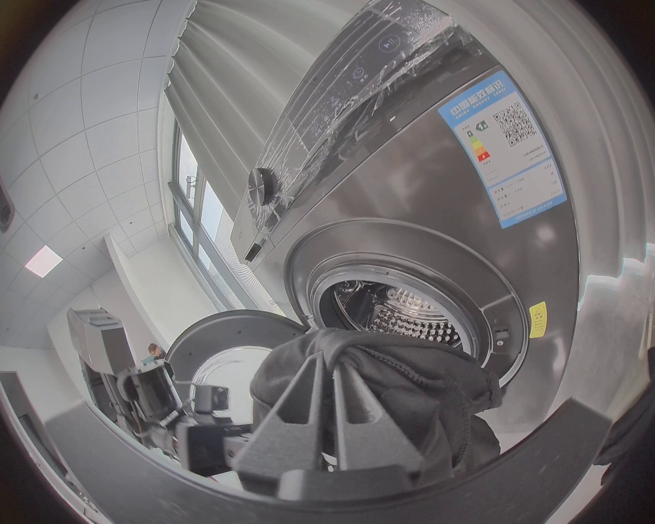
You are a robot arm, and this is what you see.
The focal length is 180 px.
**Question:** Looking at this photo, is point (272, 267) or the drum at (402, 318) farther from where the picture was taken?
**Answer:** the drum at (402, 318)

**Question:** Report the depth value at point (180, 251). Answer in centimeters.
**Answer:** 292.5 centimeters

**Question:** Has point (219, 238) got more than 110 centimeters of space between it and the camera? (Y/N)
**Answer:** Y

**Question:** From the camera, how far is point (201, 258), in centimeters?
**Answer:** 295.2 centimeters

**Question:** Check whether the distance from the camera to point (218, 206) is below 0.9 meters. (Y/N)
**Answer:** N

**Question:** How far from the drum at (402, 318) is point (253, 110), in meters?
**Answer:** 1.065 meters

